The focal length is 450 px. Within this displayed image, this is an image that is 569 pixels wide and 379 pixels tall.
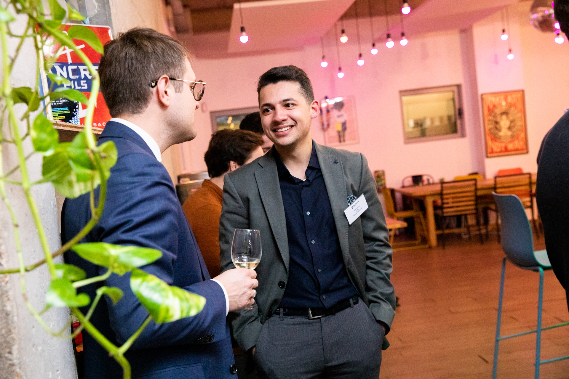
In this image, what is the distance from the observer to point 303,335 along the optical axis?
1.72 metres

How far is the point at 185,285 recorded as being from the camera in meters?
1.11

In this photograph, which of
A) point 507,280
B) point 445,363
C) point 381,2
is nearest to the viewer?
point 445,363

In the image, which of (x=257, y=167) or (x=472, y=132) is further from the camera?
(x=472, y=132)

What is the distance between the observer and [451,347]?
3.53 meters

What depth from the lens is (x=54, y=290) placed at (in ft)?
1.49

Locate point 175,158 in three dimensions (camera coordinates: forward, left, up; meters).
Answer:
(5.36, 1.30, 0.36)

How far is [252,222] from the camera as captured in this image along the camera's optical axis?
72.4 inches

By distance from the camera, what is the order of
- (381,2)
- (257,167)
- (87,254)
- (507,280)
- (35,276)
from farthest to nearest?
(381,2) > (507,280) > (257,167) > (35,276) > (87,254)

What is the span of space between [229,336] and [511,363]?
2.74 metres

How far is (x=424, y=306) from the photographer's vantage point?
455cm

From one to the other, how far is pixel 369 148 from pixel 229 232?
7.36m

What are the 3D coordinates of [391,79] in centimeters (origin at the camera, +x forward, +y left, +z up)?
(888, -211, 216)

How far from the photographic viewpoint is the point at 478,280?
518cm

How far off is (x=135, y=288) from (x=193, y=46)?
339 inches

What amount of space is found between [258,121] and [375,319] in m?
1.90

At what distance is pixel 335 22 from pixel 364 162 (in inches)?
241

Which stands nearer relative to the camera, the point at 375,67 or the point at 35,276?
the point at 35,276

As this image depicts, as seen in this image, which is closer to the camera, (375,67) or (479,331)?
(479,331)

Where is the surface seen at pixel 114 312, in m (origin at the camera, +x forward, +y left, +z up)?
(0.88, 0.33, -0.24)

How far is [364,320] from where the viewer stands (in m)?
1.79

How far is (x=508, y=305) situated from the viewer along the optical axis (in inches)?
171

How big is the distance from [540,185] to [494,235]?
6.97 meters
